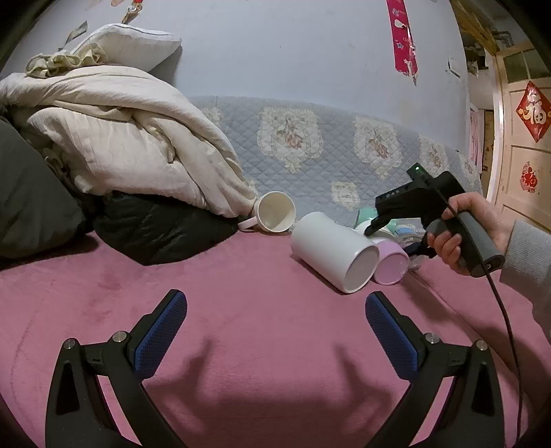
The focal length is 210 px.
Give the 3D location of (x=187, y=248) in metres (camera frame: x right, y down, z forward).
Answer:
(-0.131, 0.029, 0.299)

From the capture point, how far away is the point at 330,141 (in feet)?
1.907

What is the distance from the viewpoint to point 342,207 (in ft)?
1.895

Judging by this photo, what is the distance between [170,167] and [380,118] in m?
0.752

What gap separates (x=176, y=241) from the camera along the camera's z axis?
28.8 cm

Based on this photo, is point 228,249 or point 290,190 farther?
point 290,190

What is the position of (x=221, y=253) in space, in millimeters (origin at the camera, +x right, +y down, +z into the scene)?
(-84, 37, 326)

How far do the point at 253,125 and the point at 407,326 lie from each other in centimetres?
60.5

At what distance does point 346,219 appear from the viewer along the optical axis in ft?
1.867

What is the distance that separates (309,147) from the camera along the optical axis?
1.900ft

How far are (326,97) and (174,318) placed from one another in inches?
30.16

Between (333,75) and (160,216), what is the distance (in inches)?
28.48

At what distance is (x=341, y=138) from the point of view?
0.582m

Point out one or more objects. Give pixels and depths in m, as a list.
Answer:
- plain white mug (336, 252): 0.253 m
- quilted backrest (310, 145): 0.578 m

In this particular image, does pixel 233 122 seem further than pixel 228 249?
Yes

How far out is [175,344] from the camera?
0.481 feet

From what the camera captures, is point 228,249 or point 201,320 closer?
point 201,320

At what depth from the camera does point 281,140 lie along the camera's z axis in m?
0.571
